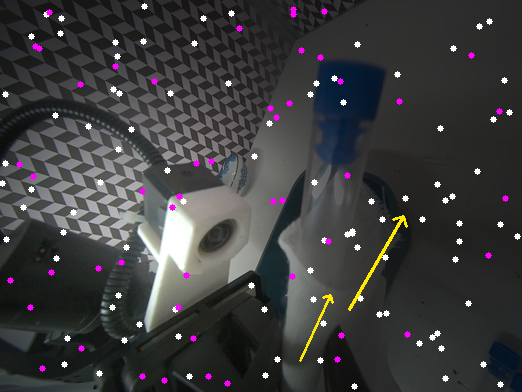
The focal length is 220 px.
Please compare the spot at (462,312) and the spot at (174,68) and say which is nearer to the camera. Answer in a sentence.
In the depth comparison of the spot at (462,312) and the spot at (174,68), the closer one is the spot at (462,312).

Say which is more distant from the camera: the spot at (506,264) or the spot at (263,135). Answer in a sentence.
Between the spot at (506,264) and the spot at (263,135), the more distant from the lens is the spot at (263,135).

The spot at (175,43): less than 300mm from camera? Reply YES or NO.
NO

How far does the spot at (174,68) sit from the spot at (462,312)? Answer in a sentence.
The Euclidean distance from the spot at (462,312) to the spot at (174,68) measures 671mm.

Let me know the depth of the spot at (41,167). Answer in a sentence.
From the lens, the spot at (41,167) is about 513mm away.

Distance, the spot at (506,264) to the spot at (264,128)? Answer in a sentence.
The direct distance between the spot at (506,264) and the spot at (264,128) works out to 531mm.

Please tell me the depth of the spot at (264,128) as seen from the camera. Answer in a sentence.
The spot at (264,128) sits 600mm from the camera.

